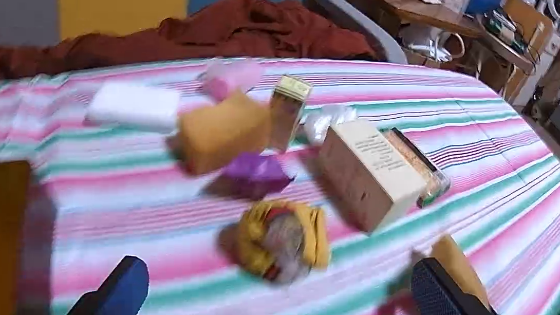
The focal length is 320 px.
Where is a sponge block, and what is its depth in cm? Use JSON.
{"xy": [213, 134], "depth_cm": 26.4}
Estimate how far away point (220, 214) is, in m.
0.256
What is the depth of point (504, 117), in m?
0.530
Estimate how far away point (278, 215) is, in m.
0.205
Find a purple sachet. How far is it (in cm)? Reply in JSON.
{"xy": [254, 175], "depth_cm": 24.3}
